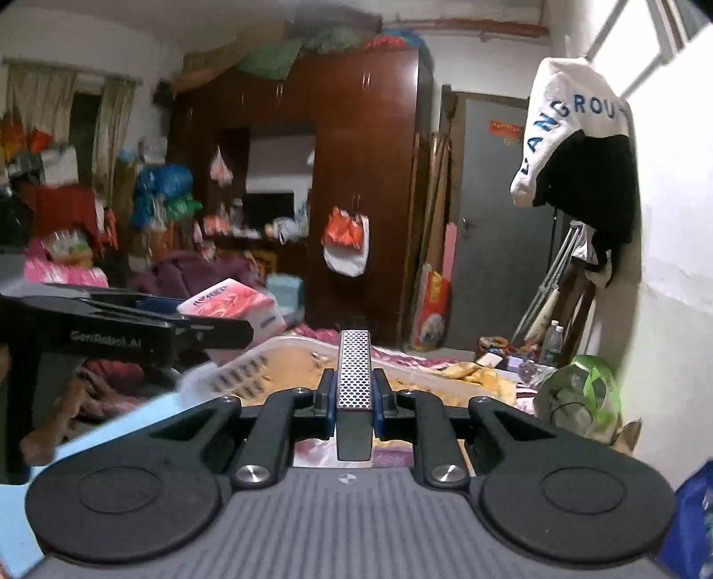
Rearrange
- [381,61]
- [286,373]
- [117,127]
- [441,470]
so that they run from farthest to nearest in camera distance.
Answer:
[117,127], [381,61], [286,373], [441,470]

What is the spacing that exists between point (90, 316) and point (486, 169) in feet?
8.546

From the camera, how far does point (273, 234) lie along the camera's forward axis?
2.753 metres

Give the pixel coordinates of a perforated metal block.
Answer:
(354, 374)

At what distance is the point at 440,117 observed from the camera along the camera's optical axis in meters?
2.466

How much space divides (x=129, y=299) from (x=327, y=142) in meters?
2.448

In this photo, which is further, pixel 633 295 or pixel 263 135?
pixel 263 135

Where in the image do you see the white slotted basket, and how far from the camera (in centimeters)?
(268, 365), 38.1 centimeters

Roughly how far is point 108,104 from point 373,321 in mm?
3666

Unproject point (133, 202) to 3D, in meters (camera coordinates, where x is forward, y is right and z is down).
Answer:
(2.774, -2.272, -0.988)

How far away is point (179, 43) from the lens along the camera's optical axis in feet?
9.009

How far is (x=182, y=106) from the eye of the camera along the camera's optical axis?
9.105 ft

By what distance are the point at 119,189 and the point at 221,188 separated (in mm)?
1244

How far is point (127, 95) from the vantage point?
2.595 metres

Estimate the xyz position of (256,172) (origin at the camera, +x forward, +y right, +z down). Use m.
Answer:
(3.207, -1.022, -1.317)

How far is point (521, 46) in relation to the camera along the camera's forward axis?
2.024 meters

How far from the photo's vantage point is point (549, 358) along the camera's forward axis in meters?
1.272

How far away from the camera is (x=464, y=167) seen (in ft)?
7.578

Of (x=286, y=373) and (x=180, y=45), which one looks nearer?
(x=286, y=373)
